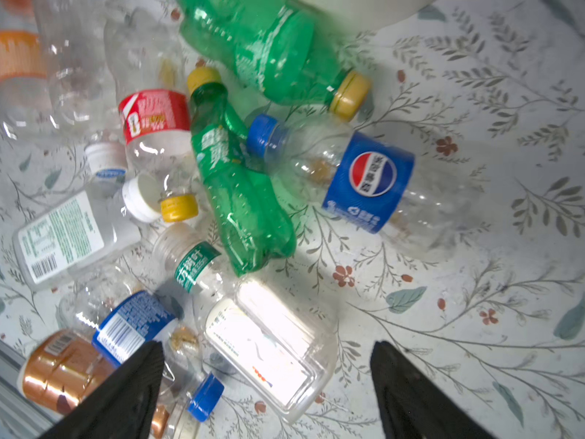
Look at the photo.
For the white barcode label at <58, 239> to get to the crumpled green bottle at <237, 198>, it must be dragged across the image to the right.
For the red-labelled bottle at <153, 117> to get to the white barcode label at <58, 239>, it must be dragged across the image to the left.
the on-screen vertical direction for getting the crumpled green bottle at <237, 198> to the red-labelled bottle at <153, 117> is up
Considering only the image's vertical axis, the way the red-labelled bottle at <153, 117> lies from the white barcode label at <58, 239> is up.
